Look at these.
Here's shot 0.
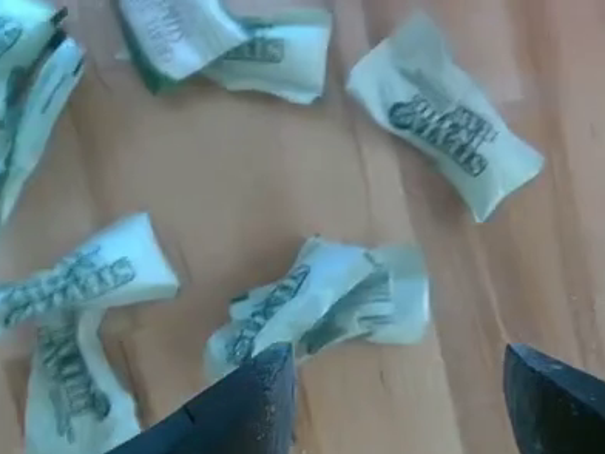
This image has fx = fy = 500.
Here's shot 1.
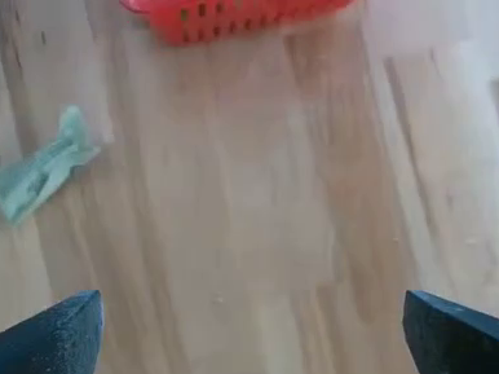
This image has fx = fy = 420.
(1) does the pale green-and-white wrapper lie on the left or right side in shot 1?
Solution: left
